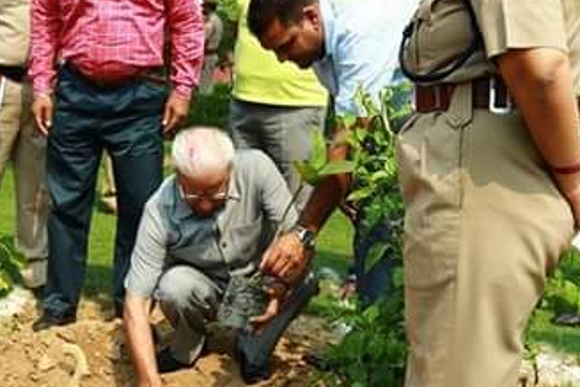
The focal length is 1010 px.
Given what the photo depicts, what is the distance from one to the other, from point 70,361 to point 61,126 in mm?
1048

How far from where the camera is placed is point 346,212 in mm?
3495

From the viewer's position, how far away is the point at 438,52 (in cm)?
224

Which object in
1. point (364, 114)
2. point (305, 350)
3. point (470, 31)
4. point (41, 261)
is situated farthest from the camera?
point (41, 261)

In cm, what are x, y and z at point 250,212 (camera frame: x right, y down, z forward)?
(-15, 7, 379)

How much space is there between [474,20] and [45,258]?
3.44 metres

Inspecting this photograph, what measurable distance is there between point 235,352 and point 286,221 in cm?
68

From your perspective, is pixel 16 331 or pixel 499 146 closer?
pixel 499 146

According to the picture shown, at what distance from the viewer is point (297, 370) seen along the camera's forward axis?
13.1ft

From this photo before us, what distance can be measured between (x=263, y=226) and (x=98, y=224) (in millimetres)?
3949

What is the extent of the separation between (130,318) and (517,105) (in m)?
1.75

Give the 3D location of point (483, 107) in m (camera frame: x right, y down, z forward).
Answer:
(0.41, -0.19, 2.21)

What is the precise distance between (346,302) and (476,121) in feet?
4.01

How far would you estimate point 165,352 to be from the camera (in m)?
4.01

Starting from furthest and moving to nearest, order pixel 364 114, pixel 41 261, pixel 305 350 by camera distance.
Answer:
pixel 41 261 → pixel 305 350 → pixel 364 114

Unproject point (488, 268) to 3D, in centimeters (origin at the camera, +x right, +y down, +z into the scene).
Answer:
(42, 16, 221)

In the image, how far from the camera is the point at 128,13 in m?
4.25

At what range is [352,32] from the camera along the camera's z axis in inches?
140

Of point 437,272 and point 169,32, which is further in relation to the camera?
point 169,32

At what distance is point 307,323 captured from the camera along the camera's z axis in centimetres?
474

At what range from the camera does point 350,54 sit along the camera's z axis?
3.56 metres

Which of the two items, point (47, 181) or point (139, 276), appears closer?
point (139, 276)

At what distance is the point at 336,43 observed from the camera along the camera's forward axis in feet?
11.7
